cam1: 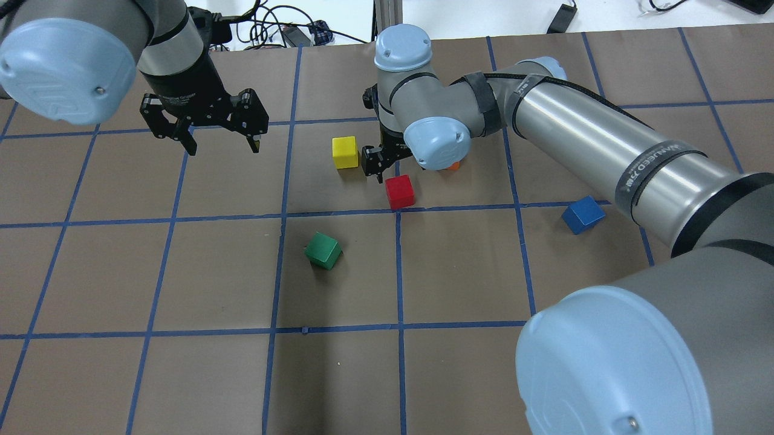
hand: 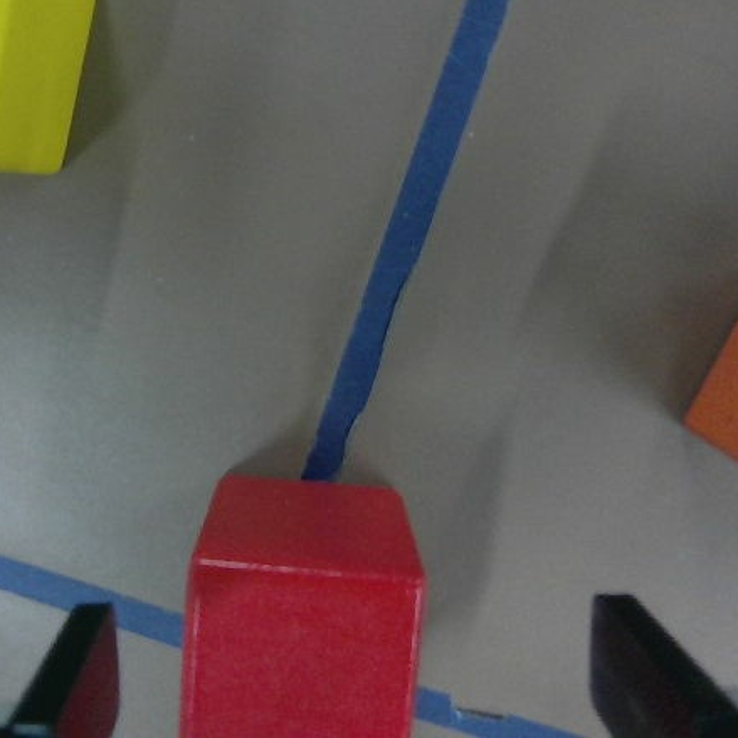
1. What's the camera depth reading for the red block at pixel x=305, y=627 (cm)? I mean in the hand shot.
I'd say 16.4 centimetres.
